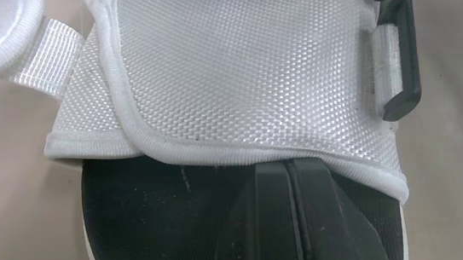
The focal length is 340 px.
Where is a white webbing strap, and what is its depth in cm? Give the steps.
Pixel: (44, 68)
Endpoints: (28, 48), (73, 68)
Apparent span = sqrt((73 - 28)^2 + (68 - 48)^2) = 49 px
Physical span ≈ 1.8 cm
Distance from the camera = focal length * physical span / apparent span = 340 * 1.8 / 49 = 12.5 cm
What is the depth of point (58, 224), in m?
0.108
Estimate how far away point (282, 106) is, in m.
0.089
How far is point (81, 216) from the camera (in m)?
0.107
